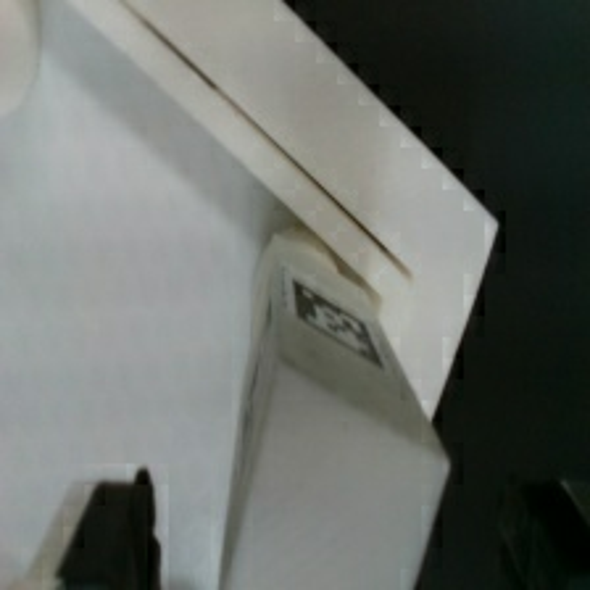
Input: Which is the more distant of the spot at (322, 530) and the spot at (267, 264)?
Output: The spot at (267, 264).
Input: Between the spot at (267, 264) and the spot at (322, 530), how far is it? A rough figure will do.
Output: 0.07 metres.
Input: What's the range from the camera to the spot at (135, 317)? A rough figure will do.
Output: 0.15 metres.
